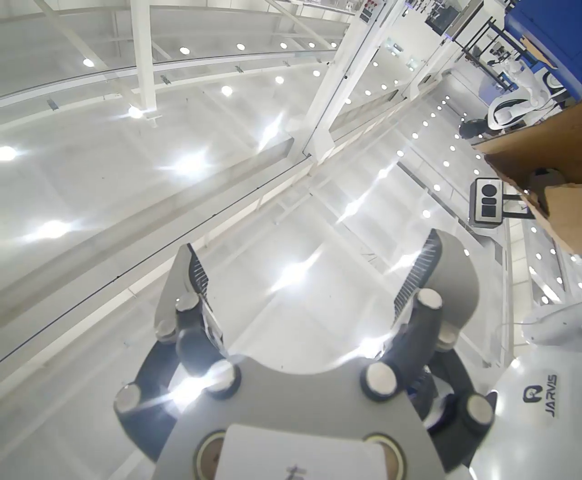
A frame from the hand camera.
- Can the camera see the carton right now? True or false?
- true
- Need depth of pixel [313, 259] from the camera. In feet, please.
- approximately 13.8ft
